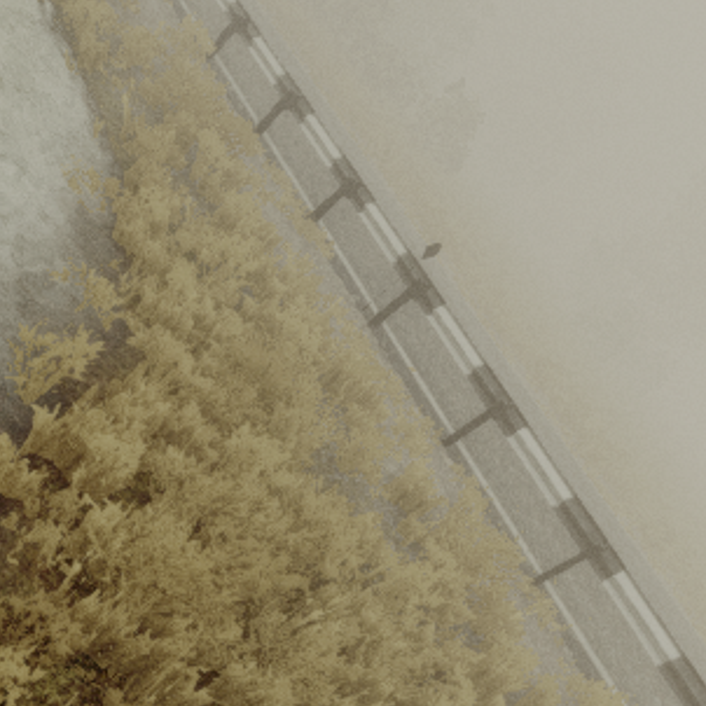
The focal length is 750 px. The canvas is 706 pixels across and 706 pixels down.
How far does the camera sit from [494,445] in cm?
1109

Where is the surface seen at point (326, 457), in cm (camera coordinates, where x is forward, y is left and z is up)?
(686, 28, -98)

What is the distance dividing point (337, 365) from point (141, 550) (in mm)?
4510

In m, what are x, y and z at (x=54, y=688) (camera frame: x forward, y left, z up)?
(3.07, 1.36, -1.54)

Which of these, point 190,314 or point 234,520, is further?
point 190,314

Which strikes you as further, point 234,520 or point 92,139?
point 92,139

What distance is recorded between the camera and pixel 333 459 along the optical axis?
272 inches

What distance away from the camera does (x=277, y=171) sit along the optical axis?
38.7 ft

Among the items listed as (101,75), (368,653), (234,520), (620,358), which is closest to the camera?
(234,520)

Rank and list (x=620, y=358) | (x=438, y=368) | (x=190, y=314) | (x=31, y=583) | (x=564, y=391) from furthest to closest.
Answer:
1. (x=620, y=358)
2. (x=564, y=391)
3. (x=438, y=368)
4. (x=190, y=314)
5. (x=31, y=583)

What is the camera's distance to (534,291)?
33658 millimetres

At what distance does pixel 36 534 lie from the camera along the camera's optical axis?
11.6 ft

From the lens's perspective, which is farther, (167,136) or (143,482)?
(167,136)

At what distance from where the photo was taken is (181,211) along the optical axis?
8099mm

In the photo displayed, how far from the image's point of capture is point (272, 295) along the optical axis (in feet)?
26.1

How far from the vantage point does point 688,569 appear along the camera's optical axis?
1858 cm

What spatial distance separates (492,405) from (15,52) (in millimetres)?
6840

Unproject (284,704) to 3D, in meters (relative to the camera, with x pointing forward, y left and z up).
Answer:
(3.87, 0.38, -1.94)

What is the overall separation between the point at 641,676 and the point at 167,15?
12458 mm
